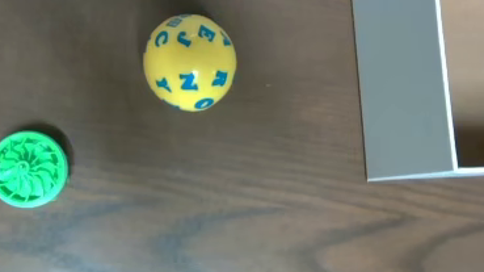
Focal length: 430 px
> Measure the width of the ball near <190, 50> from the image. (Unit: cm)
6.2
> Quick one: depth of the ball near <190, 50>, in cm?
27.2
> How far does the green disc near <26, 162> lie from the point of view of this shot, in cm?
28.6
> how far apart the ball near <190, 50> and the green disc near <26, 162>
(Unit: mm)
132
